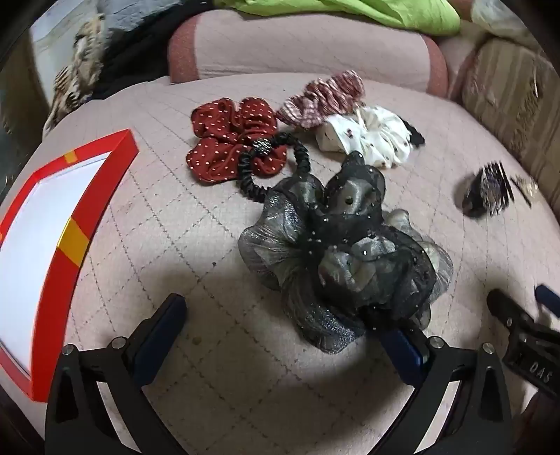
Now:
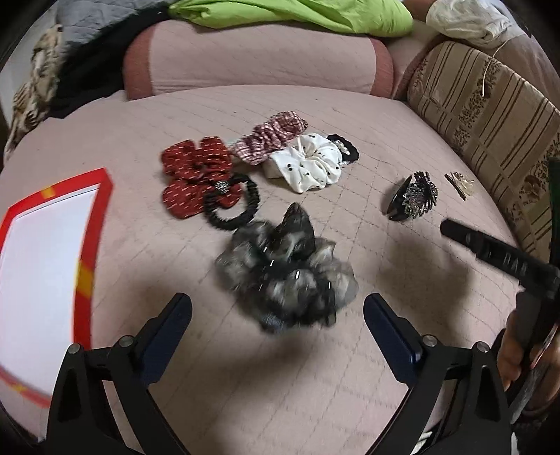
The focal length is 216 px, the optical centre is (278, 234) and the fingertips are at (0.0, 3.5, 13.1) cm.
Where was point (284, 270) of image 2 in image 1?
[347, 233]
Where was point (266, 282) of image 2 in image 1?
[315, 258]
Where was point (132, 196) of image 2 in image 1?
[154, 160]
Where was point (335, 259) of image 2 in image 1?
[414, 230]
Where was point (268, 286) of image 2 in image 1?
[323, 260]
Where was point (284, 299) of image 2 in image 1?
[352, 277]
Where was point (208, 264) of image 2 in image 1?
[231, 240]
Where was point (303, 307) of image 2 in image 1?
[386, 290]
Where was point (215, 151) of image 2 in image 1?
[258, 112]
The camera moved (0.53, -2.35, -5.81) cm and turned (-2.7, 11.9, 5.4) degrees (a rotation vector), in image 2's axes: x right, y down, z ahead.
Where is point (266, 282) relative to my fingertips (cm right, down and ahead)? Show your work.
Match in image 1: (315, 258)
Lens distortion: small
Corrected for the turn = (315, 258) rotated by (2.7, -11.9, -5.4) degrees = (271, 246)
Parallax in y = 246 − 282 = -36 px
Pixels from centre = 246 − 234 = 12 px
Depth = (focal length × move down − pixels from centre × move ahead) / parallax = (216 × (-2.35) − 12 × (-5.81)) / (-36) = (-507.6 − (-69.72)) / (-36) = -437.88 / (-36) = 12.2 cm
Right of the camera = (x − centre x) × depth / focal length = (266 − 278) × 12.2 / 216 = -0.7 cm
Down from the camera = (y − centre y) × depth / focal length = (282 − 234) × 12.2 / 216 = 2.7 cm
From the fingertips = (right, down, depth) − fingertips = (-0.7, 2.7, 12.2) − (0.0, 3.5, 13.1) = (-0.7, -0.8, -0.9) cm
If I closed now, would that point be between the fingertips? yes
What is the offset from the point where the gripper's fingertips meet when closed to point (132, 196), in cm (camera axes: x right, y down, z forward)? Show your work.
Match in image 1: (154, 160)
Lens distortion: too large to triangulate
Depth ≈ 21.0 cm
Right of the camera ≈ -17.3 cm
Down from the camera ≈ -4.5 cm
From the fingertips = (right, down, depth) − fingertips = (-17.3, -4.5, 21.0) − (0.0, 3.5, 13.1) = (-17.3, -8.0, 7.9) cm
If I closed now, would that point be between the fingertips? no
